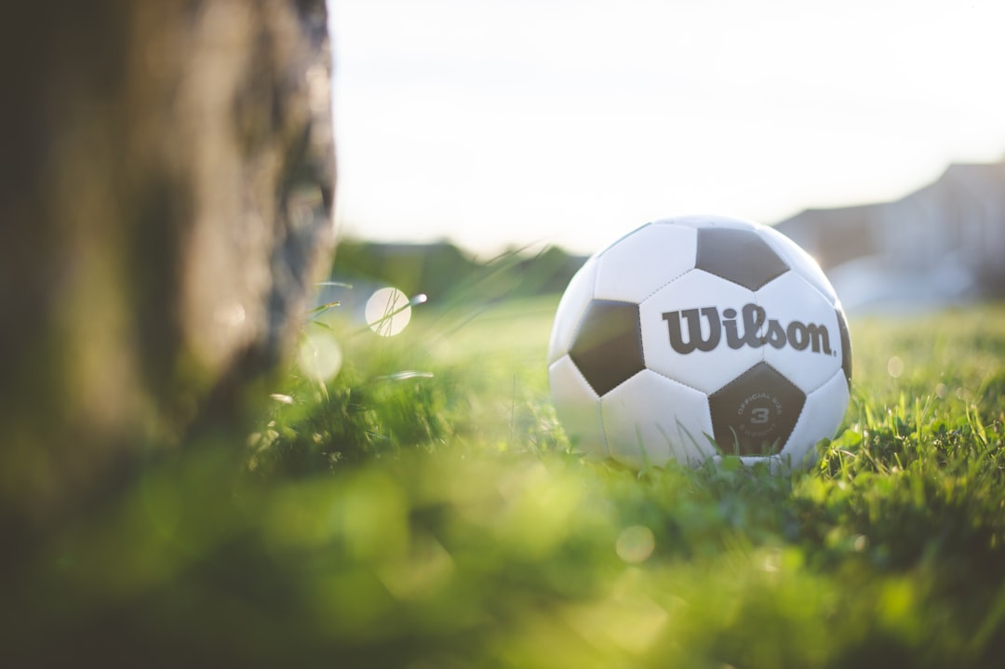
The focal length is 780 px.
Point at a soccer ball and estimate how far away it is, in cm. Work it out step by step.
Pixel: (702, 349)
Endpoints: (548, 349), (850, 345)
Size in the image = √((850 − 548)² + (349 − 345)²) = 302 px
Physical size ≈ 18.5 cm
Depth = focal length × physical size / size in the image = 780 × 18.5 / 302 = 47.8 cm
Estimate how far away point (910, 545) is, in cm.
35.2
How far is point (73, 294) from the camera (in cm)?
24.8
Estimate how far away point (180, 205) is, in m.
0.27
